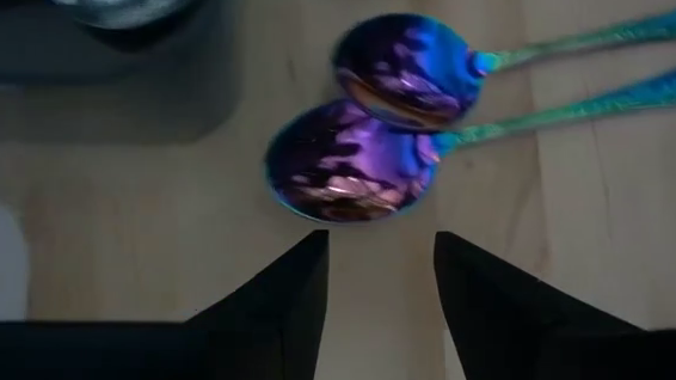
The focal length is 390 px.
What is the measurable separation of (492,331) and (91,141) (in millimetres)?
128

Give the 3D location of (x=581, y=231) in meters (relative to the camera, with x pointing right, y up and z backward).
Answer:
(0.096, -0.016, -0.148)

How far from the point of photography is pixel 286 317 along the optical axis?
0.06 m

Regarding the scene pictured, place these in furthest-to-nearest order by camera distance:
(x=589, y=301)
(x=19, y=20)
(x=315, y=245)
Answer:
1. (x=589, y=301)
2. (x=19, y=20)
3. (x=315, y=245)

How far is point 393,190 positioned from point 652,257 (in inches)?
4.70

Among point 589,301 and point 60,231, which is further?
point 589,301

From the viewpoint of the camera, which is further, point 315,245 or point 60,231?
point 60,231

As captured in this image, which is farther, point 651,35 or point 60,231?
point 651,35

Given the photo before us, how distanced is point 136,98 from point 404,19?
90 millimetres

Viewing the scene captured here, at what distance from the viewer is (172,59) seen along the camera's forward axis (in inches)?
5.12

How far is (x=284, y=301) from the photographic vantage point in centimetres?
6.6

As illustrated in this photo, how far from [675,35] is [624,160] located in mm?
63

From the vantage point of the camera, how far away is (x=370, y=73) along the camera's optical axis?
0.372ft

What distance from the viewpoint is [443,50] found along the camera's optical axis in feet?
0.40

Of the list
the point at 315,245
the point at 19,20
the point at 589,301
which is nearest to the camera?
the point at 315,245

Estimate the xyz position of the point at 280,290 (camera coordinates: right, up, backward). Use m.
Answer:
(-0.010, -0.018, -0.070)

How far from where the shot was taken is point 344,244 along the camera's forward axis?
13.5 centimetres

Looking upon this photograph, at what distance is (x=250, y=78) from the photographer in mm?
134

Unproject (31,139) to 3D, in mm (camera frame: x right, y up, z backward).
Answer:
(-96, 16, -123)

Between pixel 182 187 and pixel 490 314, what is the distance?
10.1cm

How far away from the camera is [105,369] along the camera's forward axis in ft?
0.12

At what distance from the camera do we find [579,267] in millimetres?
147

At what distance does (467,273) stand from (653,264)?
12.5 cm
